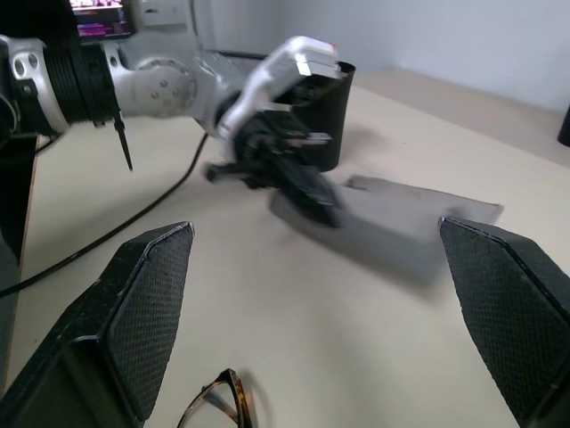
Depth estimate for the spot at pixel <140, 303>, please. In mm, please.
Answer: About 66 millimetres.
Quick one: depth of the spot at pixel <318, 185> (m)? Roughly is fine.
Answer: Its depth is about 0.26 metres.
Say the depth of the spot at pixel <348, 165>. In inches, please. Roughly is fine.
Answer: Looks like 17 inches.
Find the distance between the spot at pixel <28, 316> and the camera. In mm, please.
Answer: I'd say 260 millimetres.
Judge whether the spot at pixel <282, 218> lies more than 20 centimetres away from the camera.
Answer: yes
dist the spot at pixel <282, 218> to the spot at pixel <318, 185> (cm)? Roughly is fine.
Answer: My estimate is 10 centimetres.
